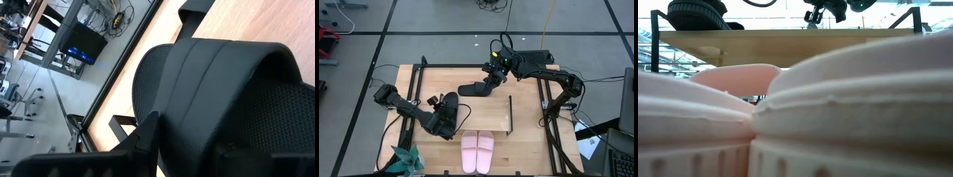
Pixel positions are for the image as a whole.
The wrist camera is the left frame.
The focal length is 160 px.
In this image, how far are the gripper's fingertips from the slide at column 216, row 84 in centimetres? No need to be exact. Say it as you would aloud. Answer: Four centimetres
